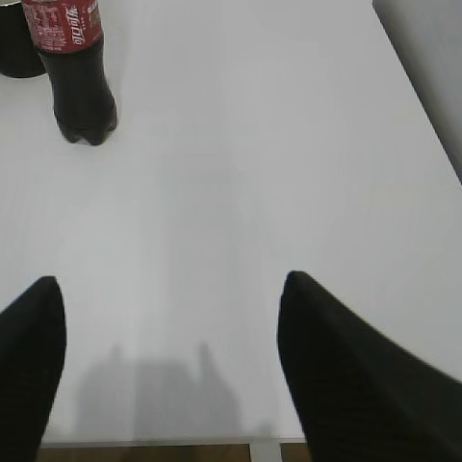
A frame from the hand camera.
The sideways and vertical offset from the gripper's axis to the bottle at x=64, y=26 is 8 centimeters to the left and 5 centimeters up.
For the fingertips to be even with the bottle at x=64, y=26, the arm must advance 30 centimeters.
